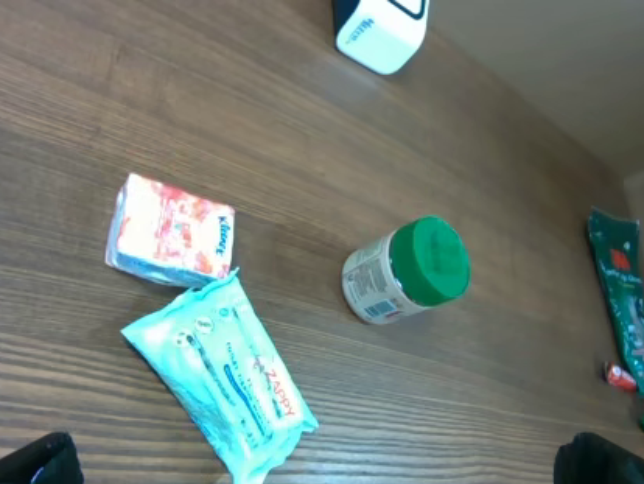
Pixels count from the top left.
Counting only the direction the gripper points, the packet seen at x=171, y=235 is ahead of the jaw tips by 21.4 cm.
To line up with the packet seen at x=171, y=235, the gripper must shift left.
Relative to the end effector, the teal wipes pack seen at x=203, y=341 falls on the left.
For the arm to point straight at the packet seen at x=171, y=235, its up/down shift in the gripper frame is 3.7 cm down.
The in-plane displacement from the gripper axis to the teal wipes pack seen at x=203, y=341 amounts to 7.1 cm left and 8.8 cm down.
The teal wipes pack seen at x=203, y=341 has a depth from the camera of 29.2 cm.
